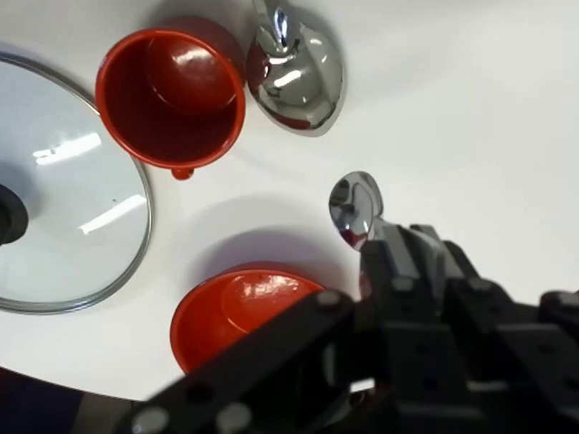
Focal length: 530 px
sensor-to-spot at (257, 179) distance: 45.0 cm
depth at the spot at (213, 203): 46.3 cm
the spot at (92, 353) behind the spot at (528, 348) (depth): 46.4 cm
lens-to-spot at (295, 63) distance: 38.5 cm
true distance the spot at (528, 348) to the spot at (257, 179): 36.3 cm
closer to viewer the spot at (392, 376) vs the spot at (375, 103): The spot at (392, 376)
